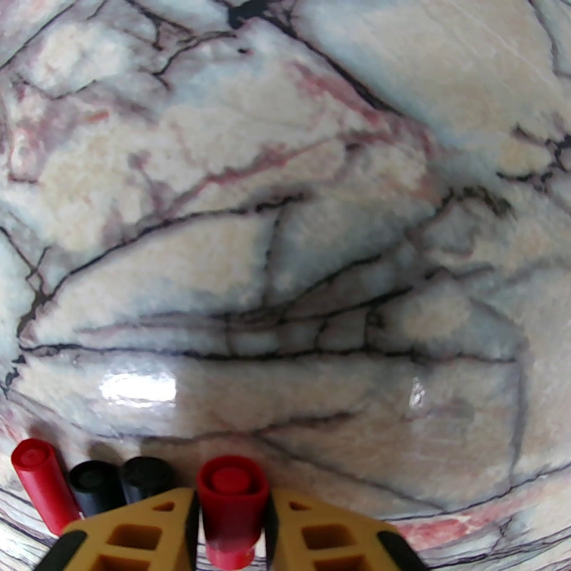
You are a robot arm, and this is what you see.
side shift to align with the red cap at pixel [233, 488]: Left 0.1 inches.
